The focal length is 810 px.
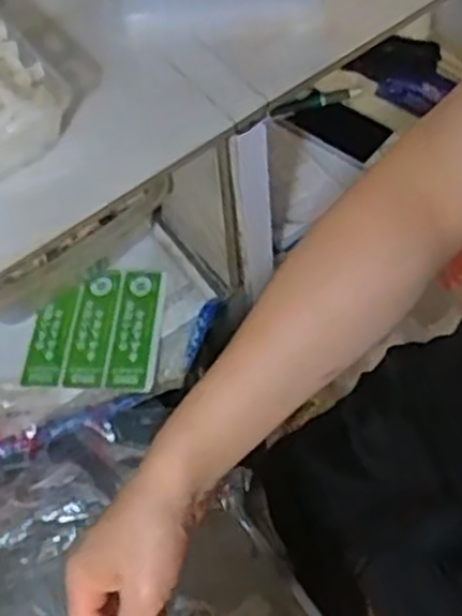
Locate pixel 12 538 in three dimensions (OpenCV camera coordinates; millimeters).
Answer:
(-175, 184, 670)

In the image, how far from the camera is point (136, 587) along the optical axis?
439 mm

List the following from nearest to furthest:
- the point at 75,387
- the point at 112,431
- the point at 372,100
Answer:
the point at 112,431, the point at 75,387, the point at 372,100

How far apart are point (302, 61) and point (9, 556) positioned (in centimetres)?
45.1

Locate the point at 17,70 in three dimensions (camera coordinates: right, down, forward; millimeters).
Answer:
(-146, -162, 542)

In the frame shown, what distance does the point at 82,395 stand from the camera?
0.699 meters

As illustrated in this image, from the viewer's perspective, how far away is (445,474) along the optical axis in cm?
43.4

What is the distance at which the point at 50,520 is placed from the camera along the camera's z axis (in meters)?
0.673

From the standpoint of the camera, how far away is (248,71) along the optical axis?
573 millimetres

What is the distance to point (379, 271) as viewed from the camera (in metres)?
0.431

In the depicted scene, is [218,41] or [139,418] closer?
[218,41]

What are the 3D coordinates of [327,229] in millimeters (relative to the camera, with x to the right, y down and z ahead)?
(54, -44, 448)

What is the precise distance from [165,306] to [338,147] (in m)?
0.250

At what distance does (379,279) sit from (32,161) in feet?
0.838

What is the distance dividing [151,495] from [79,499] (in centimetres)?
25.4

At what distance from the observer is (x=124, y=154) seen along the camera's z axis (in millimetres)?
542

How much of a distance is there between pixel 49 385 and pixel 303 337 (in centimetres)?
33.1

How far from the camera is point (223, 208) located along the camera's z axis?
661 mm

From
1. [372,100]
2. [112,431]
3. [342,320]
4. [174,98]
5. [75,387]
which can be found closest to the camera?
[342,320]

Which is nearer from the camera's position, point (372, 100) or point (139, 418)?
point (139, 418)

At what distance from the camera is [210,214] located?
68.7cm

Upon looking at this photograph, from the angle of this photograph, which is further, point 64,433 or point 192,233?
point 192,233

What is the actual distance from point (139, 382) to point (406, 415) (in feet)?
0.923
